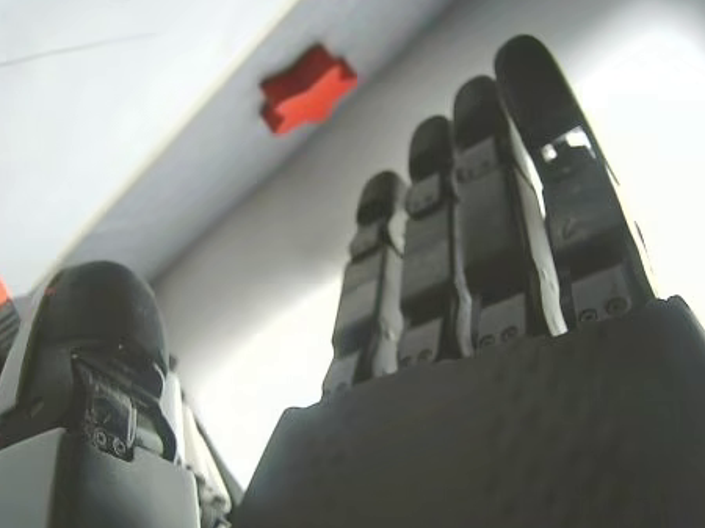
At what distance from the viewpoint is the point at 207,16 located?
0.654 ft

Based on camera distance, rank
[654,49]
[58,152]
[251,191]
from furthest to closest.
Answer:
[251,191]
[654,49]
[58,152]

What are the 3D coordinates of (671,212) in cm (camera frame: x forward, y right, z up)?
(31.9, 20.5, 3.4)

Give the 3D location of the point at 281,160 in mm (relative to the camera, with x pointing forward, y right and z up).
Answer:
(402, -54, 79)

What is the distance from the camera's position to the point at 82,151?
9.05 inches

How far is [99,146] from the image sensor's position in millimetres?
234

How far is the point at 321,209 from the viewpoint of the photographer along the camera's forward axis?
1.345 ft

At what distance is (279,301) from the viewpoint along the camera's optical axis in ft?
1.46

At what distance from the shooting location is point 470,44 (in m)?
0.34

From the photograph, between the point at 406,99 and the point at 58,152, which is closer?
the point at 58,152

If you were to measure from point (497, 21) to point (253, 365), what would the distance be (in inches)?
13.38

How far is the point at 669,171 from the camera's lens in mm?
315

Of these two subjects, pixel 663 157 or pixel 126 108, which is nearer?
pixel 126 108

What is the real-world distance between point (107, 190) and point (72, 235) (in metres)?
0.04

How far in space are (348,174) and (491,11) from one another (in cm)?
14.7

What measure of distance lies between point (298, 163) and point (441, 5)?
0.15m

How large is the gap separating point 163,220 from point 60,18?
0.22 m

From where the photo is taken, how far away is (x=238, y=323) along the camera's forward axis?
18.40 inches

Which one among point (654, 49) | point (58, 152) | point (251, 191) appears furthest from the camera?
point (251, 191)

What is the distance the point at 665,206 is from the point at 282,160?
271mm

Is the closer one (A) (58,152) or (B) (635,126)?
(A) (58,152)

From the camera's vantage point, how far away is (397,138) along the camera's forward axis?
1.231ft

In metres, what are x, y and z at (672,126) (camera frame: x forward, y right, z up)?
(0.309, 0.199, 0.086)
